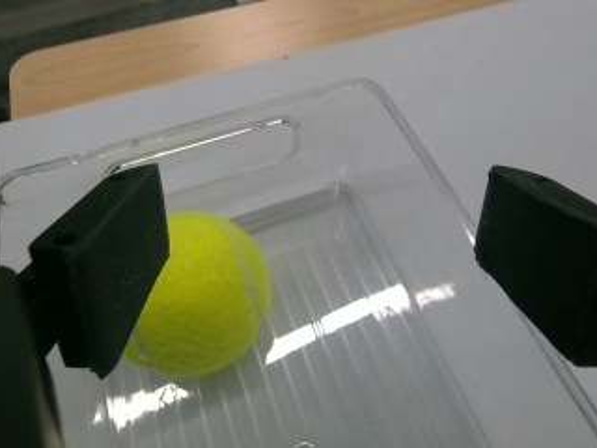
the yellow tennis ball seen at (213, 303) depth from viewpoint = 14.3 cm.
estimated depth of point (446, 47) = 30.3 cm.
